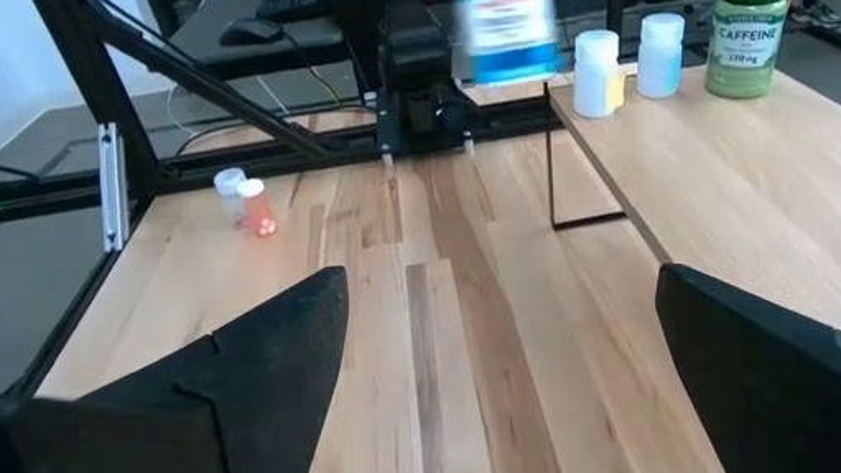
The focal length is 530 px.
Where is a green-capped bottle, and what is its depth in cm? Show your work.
Position in the image: (752, 5)
Opposite edges: (713, 22), (781, 33)
Span in the image = sqrt((781 - 713)**2 + (33 - 22)**2) = 69 px
Physical span ~ 4.8 cm
Distance = focal length * physical span / span in the image = 530 * 4.8 / 69 = 36.9 cm
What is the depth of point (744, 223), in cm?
29.4
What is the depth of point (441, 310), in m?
0.462
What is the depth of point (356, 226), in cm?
57.6
